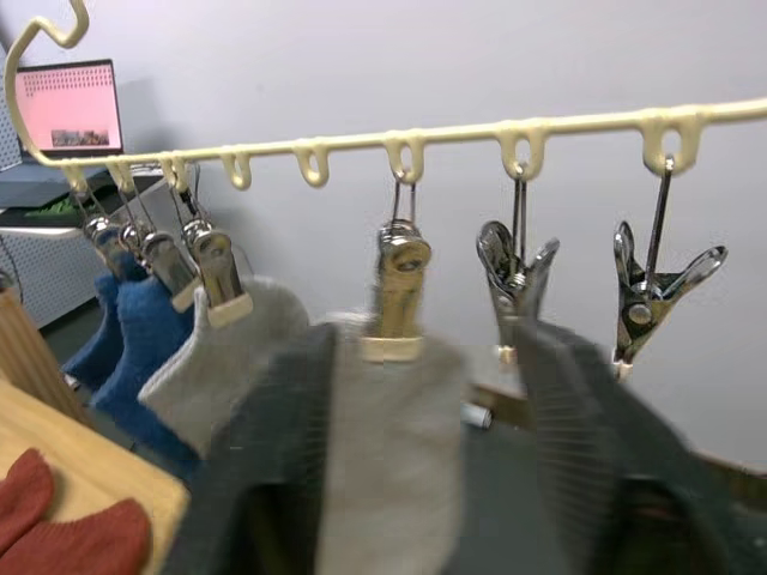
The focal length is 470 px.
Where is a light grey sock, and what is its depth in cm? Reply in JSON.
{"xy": [195, 392], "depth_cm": 24.2}
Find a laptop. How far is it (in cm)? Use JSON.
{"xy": [62, 131], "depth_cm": 119.5}
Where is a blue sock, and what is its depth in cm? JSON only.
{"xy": [156, 330], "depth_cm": 24.4}
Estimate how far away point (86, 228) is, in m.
0.239
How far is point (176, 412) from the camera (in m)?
0.238
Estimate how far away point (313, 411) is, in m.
0.071
